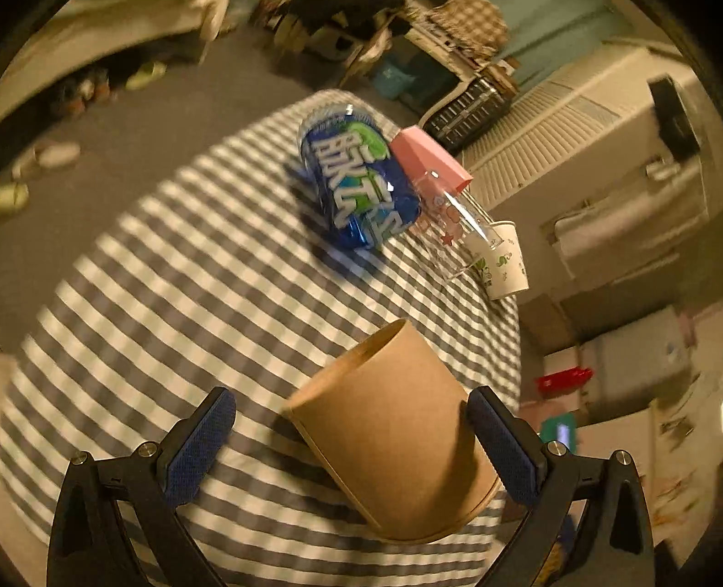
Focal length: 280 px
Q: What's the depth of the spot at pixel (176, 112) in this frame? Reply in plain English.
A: Estimated at 75.4 cm.
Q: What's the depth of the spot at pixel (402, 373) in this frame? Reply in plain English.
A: Estimated at 10.4 cm.
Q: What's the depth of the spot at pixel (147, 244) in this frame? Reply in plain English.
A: Estimated at 12.6 cm.
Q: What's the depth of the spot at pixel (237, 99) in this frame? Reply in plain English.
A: Estimated at 96.5 cm.
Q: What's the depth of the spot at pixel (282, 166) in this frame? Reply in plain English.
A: Estimated at 21.3 cm.
